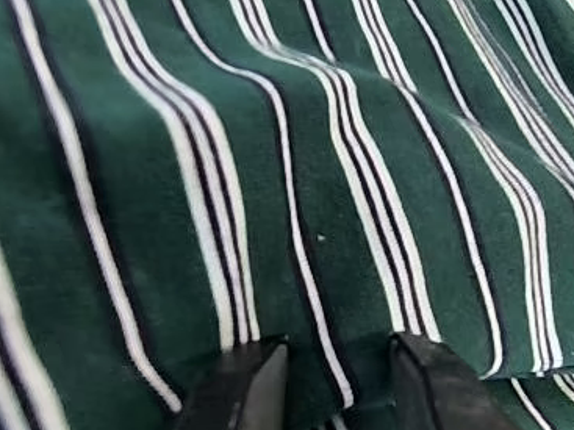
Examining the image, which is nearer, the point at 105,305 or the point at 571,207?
the point at 105,305

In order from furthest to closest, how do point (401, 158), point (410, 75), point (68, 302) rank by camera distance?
point (410, 75)
point (401, 158)
point (68, 302)

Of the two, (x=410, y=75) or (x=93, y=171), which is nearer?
(x=93, y=171)

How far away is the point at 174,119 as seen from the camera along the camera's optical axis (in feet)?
0.337

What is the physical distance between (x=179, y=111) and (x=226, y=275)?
0.034m

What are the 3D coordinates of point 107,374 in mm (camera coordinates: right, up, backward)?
(-31, -28, -84)

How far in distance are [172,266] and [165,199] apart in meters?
0.013

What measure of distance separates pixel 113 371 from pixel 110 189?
0.034 m

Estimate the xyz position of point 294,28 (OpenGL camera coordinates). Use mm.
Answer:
(3, 55, -155)

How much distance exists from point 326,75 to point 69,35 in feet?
0.184

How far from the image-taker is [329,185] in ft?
0.362

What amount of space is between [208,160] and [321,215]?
26mm

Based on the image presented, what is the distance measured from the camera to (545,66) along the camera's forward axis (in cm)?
20.9

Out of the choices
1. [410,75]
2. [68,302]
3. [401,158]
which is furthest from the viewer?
[410,75]

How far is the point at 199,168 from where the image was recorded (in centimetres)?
10.2

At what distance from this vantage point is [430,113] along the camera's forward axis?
5.11 inches

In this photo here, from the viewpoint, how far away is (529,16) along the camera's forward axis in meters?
0.220

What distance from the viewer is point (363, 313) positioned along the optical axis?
0.334ft

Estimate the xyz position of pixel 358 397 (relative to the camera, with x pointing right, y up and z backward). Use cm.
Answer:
(1.5, -3.8, -9.3)

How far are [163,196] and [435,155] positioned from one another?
0.067m

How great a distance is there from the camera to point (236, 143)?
0.350ft

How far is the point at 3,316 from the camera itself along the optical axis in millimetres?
87

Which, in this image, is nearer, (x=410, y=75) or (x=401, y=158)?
(x=401, y=158)
